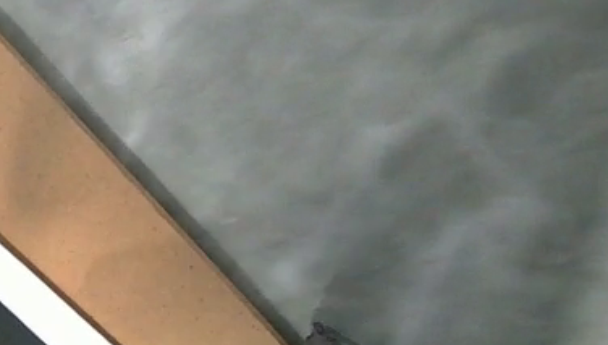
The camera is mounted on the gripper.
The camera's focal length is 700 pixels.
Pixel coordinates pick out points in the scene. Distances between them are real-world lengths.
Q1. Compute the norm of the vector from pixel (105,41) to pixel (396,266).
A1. I'd say 7.6 centimeters.

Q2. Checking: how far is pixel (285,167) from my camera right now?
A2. Approximately 14.4 centimeters.

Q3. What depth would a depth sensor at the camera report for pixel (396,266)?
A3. The depth is 14.3 centimeters.

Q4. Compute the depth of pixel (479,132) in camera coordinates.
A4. About 13.2 centimeters from the camera.

